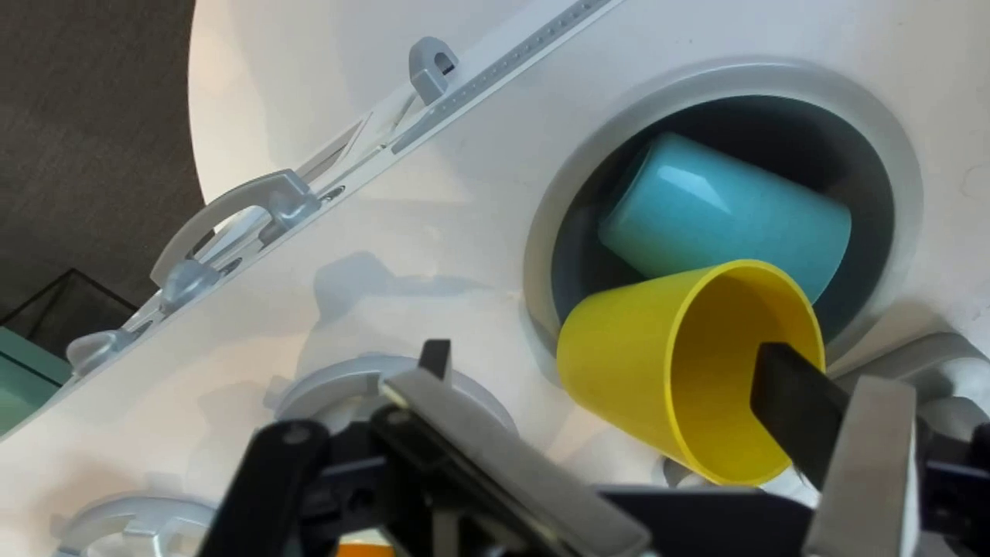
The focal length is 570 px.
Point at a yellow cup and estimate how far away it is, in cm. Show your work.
Position in the image: (665, 335)
Endpoints: (648, 442), (753, 261)
Size in pixels = sqrt((753 - 648)^2 + (442 - 261)^2) = 209 px
Physical size ≈ 7.2 cm
Distance from the camera = focal length * physical size / size in pixels = 570 * 7.2 / 209 = 19.6 cm
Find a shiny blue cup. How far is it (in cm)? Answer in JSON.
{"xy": [706, 211], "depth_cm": 23.2}
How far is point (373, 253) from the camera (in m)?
0.238
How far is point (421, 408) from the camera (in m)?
0.112
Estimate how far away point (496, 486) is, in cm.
8.4
